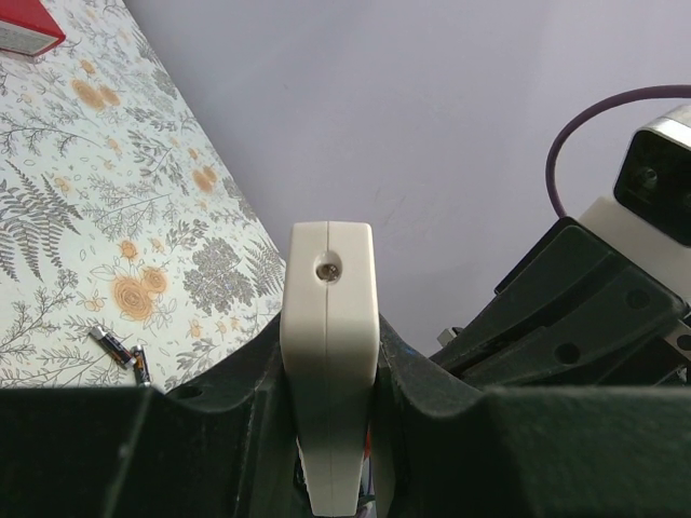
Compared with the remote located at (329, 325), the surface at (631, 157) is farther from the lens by 9.5 cm.
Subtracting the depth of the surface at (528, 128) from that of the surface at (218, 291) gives -15.6 cm.
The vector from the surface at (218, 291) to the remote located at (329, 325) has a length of 46.4 cm.
